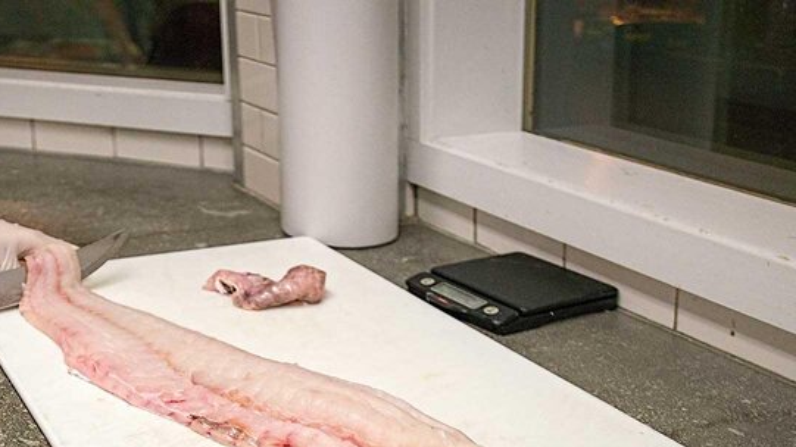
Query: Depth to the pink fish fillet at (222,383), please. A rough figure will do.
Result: 6ft
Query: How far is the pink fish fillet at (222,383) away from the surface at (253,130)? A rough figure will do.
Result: 3ft
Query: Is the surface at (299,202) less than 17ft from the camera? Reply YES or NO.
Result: YES
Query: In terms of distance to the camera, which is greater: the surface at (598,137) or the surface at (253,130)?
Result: the surface at (253,130)
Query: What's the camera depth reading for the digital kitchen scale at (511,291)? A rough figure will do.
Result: 7ft
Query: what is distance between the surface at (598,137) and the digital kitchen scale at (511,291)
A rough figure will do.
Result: 1ft
